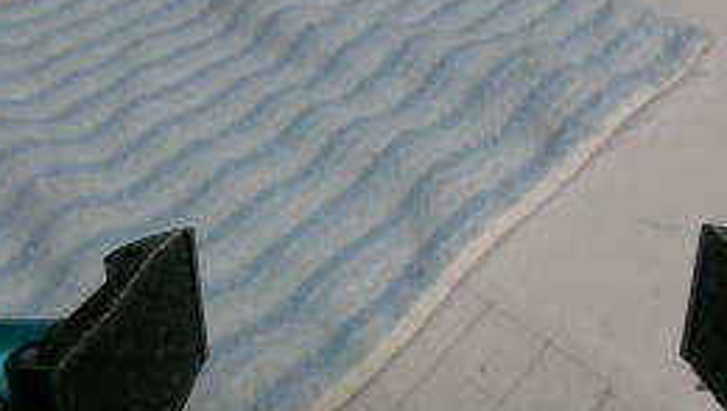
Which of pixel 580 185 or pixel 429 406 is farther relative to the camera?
pixel 580 185

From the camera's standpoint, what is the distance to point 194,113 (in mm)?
239

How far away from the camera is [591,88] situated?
24.9 centimetres

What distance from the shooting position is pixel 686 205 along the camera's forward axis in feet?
0.665

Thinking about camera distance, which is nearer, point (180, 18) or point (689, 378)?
point (689, 378)

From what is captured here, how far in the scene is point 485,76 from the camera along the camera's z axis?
255 mm

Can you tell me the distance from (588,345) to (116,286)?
0.131 metres

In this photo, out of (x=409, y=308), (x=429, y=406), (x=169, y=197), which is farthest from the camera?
(x=169, y=197)

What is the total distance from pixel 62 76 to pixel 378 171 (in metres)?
0.142

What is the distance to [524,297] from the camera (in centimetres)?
17.8

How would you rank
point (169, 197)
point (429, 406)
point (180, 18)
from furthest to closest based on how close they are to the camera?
point (180, 18) → point (169, 197) → point (429, 406)

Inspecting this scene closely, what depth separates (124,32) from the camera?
281 millimetres

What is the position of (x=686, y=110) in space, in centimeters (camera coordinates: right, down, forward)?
(12.8, -3.7, 23.8)

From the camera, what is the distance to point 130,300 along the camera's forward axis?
8.1cm

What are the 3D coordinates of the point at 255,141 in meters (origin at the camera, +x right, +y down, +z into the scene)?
(-0.040, -0.023, 0.227)

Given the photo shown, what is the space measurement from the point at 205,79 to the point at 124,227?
0.272 ft

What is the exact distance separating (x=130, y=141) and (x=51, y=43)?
0.086 metres

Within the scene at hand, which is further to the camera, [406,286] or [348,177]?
[348,177]

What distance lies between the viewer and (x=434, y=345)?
0.167 meters

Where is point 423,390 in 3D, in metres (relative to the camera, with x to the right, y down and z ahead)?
(0.016, 0.049, 0.157)

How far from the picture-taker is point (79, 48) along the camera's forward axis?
27.1cm

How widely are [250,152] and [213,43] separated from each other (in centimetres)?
7.8

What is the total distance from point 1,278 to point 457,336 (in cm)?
13.7
